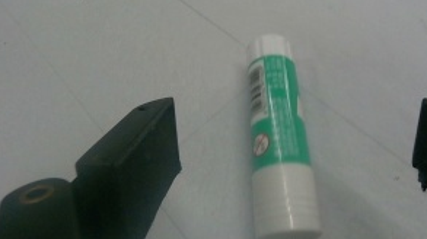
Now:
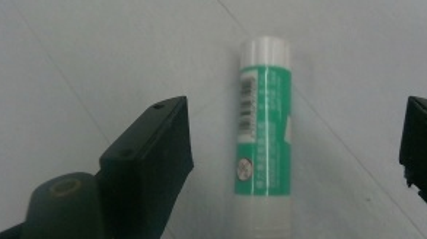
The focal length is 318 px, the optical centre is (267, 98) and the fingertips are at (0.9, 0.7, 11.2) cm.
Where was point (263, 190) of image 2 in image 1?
[282, 157]
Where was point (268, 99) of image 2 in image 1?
[276, 80]
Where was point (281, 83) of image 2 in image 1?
[287, 69]
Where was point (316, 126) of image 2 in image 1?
[328, 115]
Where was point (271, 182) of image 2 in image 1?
[290, 150]
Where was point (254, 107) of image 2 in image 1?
[263, 88]
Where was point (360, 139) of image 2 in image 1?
[374, 122]
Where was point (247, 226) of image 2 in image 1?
[268, 197]
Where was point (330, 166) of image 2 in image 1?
[349, 151]
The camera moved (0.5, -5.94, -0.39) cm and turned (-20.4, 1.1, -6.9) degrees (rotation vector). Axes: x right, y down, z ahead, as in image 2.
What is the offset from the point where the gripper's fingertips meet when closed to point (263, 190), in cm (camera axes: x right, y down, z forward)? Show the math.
Match in image 1: (282, 157)
Lens distortion: small
With the camera's turn undone = (282, 157) rotated by (20.4, -1.1, 6.9) degrees = (275, 44)
Disparity in y = 44 - 190 = -146 px
Pixels from centre = 44 - 98 = -54 px
Depth = (focal length · move down - pixels from centre · move ahead) / disparity = (318 · (-5.94) - (-54) · (-0.39)) / (-146) = (-1888.92 - 21.06) / (-146) = -1909.98 / (-146) = 13.1 cm
Right of the camera = (x - centre x) · depth / focal length = (263 - 267) · 13.1 / 318 = -0.2 cm
Down from the camera = (y - centre y) · depth / focal length = (190 - 98) · 13.1 / 318 = 3.8 cm
From the fingertips = (right, down, depth) - fingertips = (-0.2, 3.8, 13.1) - (0.9, 0.7, 11.2) = (-1.1, 3.1, 1.9) cm
Would closing now pinch that exact spot? no
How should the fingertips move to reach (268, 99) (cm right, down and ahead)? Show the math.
Match in image 1: (276, 80)
Lens distortion: small
With the camera's turn undone = (276, 80) rotated by (20.4, -1.1, 6.9) degrees = (280, -40)
Disparity in y = -40 - 99 = -139 px
Pixels from centre = -40 - 98 = -138 px
Depth = (focal length · move down - pixels from centre · move ahead) / disparity = (318 · (-5.94) - (-138) · (-0.39)) / (-139) = (-1888.92 - 53.82) / (-139) = -1942.74 / (-139) = 14.0 cm
Right of the camera = (x - centre x) · depth / focal length = (268 - 267) · 14.0 / 318 = 0.0 cm
Down from the camera = (y - centre y) · depth / focal length = (99 - 98) · 14.0 / 318 = 0.0 cm
From the fingertips = (right, down, depth) - fingertips = (0.0, 0.0, 14.0) - (0.9, 0.7, 11.2) = (-0.9, -0.7, 2.8) cm
Would closing now pinch that exact spot? no
